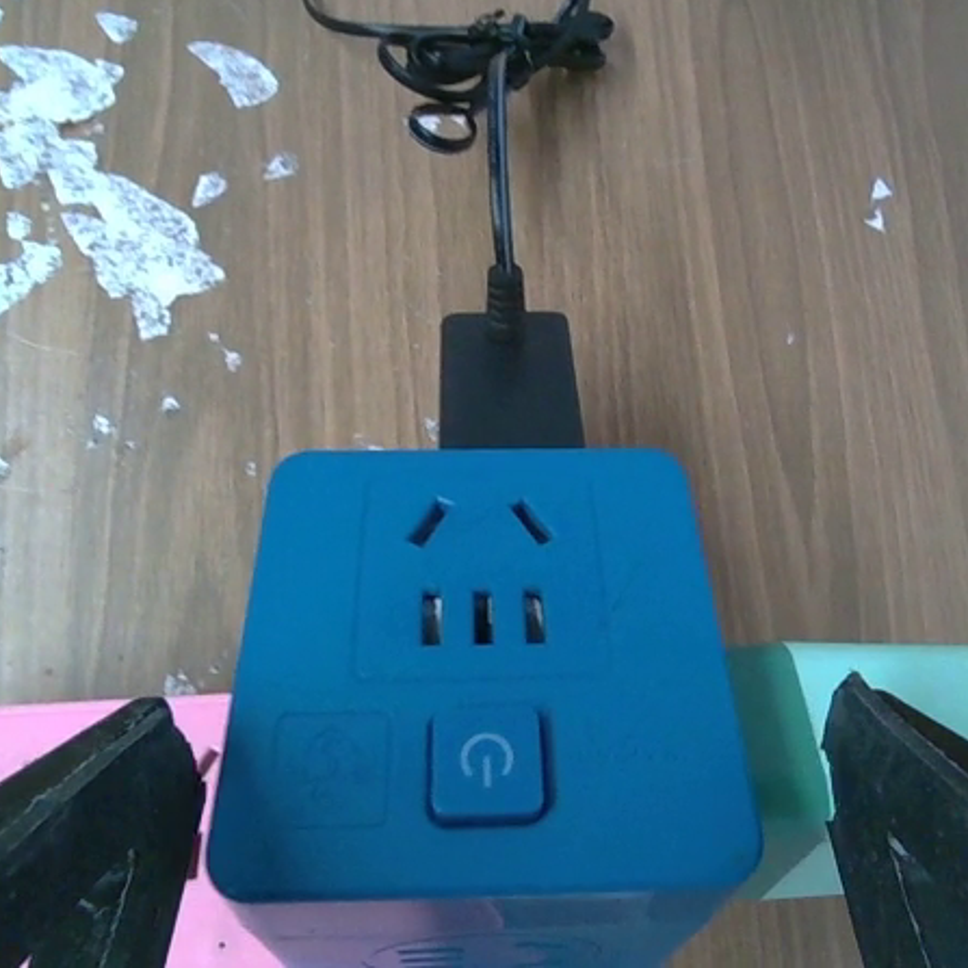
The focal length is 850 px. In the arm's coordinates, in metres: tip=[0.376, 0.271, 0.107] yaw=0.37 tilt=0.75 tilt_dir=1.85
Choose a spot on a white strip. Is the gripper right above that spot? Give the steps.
White strip: at (241, 74)
Where the gripper would land: (512, 742)
Gap right in the picture ≈ -0.063 m
Gap up in the picture ≈ 0.166 m
Picture right, in the arm's axes = (cos(yaw), sin(yaw)) = (cos(0.37), sin(0.37)) = (0.932, 0.362)
Picture up, in the arm's axes = (-sin(yaw), cos(yaw)) = (-0.362, 0.932)
Move = gap right × picture right + gap up × picture up = -0.063 × (0.932, 0.362) + 0.166 × (-0.362, 0.932) = (-0.119, 0.132) m
Goal = tip + move = (0.376, 0.271) + (-0.119, 0.132) = (0.257, 0.403) m
Distance to move = √((-0.119)² + 0.132²) = 0.178 m
Lined up (within 0.02 m)? 0.178 ≥ 0.02, so no
